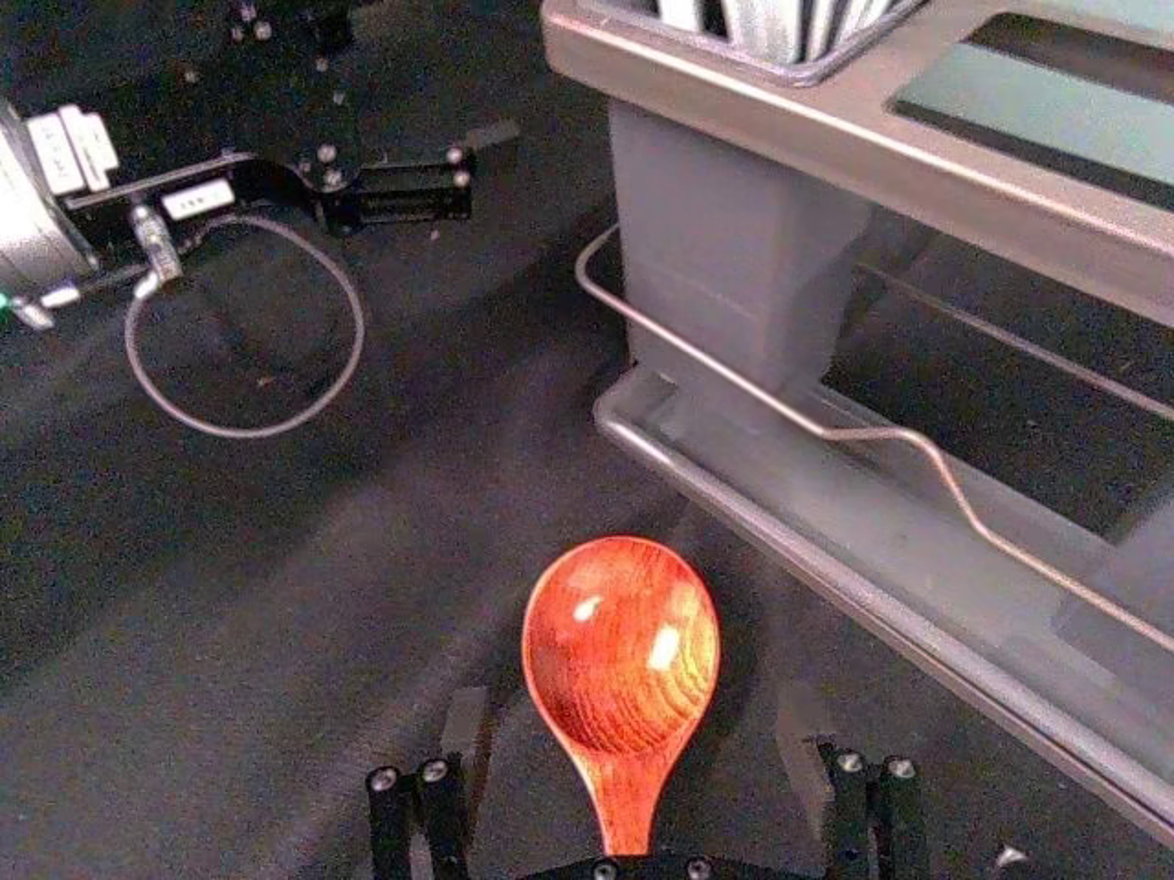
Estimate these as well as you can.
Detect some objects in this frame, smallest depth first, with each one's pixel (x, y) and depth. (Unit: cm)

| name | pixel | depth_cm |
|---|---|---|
| gray dish rack | [749, 191] | 16.6 |
| gray plastic utensil holder | [745, 257] | 18.2 |
| wooden spoon | [620, 637] | 22.5 |

